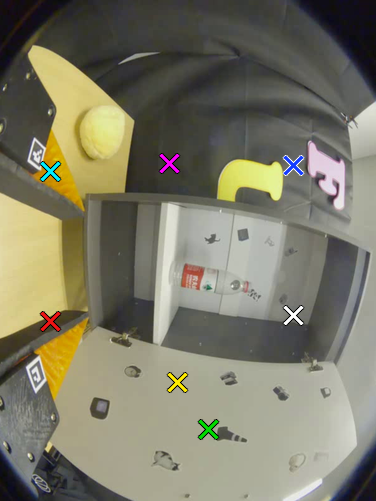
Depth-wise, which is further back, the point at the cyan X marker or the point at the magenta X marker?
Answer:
Farther: the point at the magenta X marker
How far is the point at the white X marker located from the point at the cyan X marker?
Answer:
Approximately 0.772 meters.
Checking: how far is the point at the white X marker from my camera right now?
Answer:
Roughly 0.593 meters from the viewpoint.
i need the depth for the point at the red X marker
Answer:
The depth is 0.094 meters.
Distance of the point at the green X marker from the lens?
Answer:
The point at the green X marker sits about 0.205 meters away.
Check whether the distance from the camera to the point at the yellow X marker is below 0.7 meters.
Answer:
Yep.
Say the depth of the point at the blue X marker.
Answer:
I'd estimate 0.665 meters.
